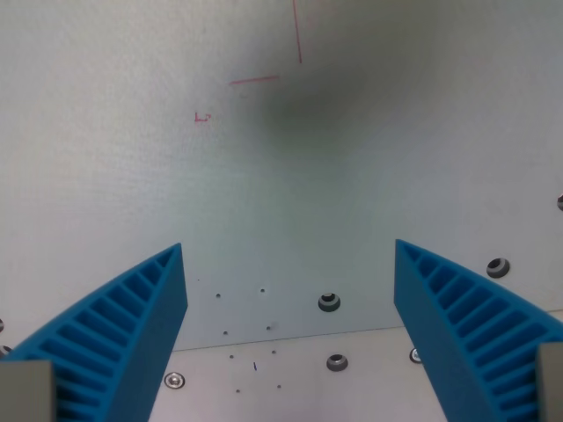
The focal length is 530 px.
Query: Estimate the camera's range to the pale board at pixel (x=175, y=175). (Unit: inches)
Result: 12.0 in.
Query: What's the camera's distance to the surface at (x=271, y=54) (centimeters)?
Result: 27.7 cm.
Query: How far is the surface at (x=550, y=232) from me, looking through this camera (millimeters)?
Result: 322 mm.
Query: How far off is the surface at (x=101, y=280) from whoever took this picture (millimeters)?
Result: 333 mm.
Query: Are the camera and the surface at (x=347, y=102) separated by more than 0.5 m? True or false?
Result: False.
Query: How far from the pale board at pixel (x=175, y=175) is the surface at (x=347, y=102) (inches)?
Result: 4.1 in.
